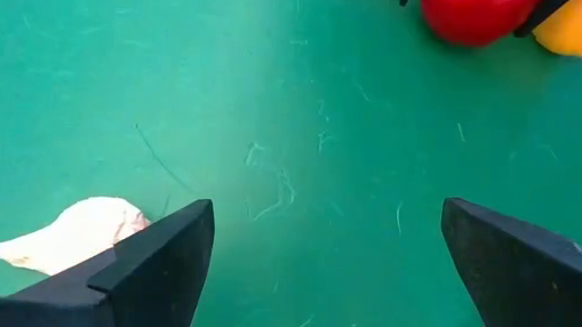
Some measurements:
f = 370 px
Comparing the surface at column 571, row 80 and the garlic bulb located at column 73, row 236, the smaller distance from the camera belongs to the garlic bulb located at column 73, row 236.
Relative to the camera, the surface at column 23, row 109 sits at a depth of 7.5 inches.
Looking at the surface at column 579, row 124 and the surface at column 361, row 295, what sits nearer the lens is the surface at column 361, row 295.
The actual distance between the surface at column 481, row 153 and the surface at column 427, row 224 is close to 2.5 inches.
